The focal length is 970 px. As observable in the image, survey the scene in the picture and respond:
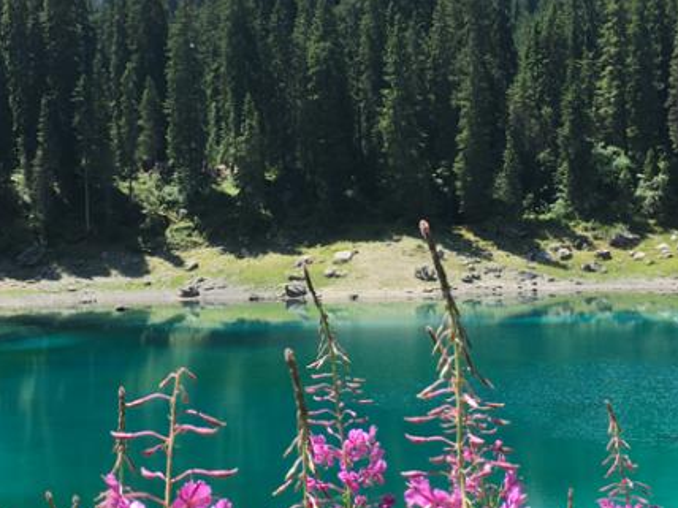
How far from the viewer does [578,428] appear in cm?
3234

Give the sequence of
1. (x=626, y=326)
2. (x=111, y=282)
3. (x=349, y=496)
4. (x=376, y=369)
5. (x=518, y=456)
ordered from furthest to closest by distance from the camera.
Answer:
(x=111, y=282) → (x=626, y=326) → (x=376, y=369) → (x=518, y=456) → (x=349, y=496)

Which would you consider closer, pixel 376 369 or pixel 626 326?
pixel 376 369

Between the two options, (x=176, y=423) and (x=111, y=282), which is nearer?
(x=176, y=423)

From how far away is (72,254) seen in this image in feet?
236

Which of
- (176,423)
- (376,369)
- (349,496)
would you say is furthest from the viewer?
(376,369)

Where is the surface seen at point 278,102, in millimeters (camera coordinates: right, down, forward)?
(-4982, -12527, 79566)

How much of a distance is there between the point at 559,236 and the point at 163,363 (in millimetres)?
37303

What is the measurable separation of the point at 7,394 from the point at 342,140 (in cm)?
4214

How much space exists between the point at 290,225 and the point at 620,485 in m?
70.7

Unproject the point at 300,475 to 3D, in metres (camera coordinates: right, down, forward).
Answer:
(-0.11, 0.65, 2.90)

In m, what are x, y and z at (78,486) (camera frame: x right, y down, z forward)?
(-6.88, 6.14, 26.14)

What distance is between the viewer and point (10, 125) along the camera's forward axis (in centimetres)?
7848

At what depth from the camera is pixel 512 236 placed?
72820mm

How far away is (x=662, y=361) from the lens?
43.3 metres

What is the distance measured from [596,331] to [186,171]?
38.2 meters

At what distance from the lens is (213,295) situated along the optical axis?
66310 mm

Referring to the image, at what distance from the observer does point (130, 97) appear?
7973cm

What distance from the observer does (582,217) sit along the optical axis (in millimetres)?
74797

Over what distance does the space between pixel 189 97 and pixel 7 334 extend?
1131 inches

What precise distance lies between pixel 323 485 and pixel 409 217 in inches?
2790

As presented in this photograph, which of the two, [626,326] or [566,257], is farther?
[566,257]

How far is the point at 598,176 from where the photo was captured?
251 feet
